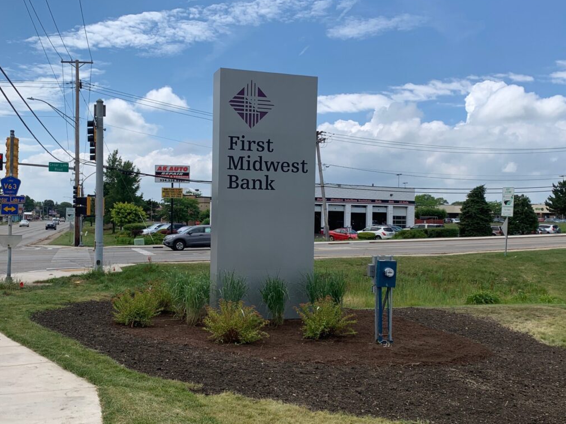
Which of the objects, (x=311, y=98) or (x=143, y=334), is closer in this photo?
(x=143, y=334)

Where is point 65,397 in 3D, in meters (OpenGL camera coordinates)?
(-2.05, -1.75, -5.30)

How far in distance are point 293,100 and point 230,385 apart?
5923mm

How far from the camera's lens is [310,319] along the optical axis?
27.3 feet

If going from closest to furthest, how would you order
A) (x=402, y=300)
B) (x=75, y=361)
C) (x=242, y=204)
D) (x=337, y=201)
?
(x=75, y=361), (x=242, y=204), (x=402, y=300), (x=337, y=201)

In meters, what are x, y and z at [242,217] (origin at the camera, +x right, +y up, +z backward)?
(-0.71, -0.10, -9.98)

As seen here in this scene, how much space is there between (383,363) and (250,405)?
2.36 meters

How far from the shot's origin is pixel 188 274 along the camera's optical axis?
10932 mm

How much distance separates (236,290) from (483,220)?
173 feet

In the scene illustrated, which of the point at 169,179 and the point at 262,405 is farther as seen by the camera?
the point at 169,179

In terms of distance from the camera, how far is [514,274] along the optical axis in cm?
2437

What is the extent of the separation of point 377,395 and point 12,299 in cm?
973

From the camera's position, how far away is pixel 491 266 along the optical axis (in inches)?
998

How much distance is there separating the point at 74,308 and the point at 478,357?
7603 mm

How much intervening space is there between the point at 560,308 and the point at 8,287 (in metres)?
12.9

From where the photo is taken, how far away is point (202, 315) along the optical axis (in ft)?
32.6

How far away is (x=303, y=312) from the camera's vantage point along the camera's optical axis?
8813 mm

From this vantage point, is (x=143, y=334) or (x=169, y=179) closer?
(x=143, y=334)

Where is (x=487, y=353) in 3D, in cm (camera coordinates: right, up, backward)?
(270, -188, -775)

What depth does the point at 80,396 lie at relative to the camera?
17.5 ft

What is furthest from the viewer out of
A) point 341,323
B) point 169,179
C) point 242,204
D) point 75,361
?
point 169,179

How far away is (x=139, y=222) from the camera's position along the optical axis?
2262 inches

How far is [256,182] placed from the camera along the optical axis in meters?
10.1
